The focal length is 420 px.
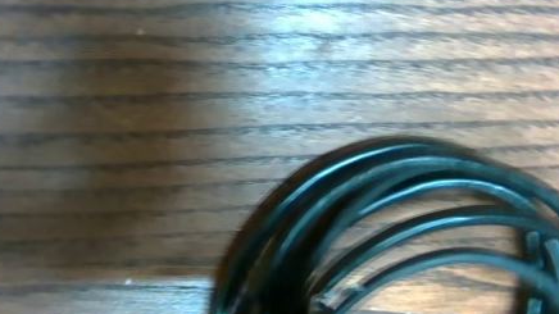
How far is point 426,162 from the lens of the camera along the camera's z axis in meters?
0.11

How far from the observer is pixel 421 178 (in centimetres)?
11.0

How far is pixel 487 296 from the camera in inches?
4.91

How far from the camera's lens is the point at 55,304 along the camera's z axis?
99 millimetres

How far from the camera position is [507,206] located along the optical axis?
4.62 inches

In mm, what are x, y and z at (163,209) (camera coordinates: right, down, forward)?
(-28, 13, 100)

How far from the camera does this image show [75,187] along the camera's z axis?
0.10m

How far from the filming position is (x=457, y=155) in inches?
4.41

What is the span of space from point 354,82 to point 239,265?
5.5cm

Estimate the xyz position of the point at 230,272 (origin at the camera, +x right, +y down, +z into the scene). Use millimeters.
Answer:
(-13, 30, 106)

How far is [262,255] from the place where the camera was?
0.346ft

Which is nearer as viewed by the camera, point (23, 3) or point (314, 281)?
point (23, 3)

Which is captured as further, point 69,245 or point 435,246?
point 435,246

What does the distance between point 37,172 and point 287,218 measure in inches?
2.28

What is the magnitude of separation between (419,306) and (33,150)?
0.358 feet

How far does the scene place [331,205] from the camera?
10.6cm

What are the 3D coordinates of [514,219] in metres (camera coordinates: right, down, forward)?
(0.067, 0.018, 0.116)

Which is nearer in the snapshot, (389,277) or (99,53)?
(99,53)

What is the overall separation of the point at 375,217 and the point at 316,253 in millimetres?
19

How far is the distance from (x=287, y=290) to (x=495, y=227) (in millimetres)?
65

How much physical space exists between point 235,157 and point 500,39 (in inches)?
3.00
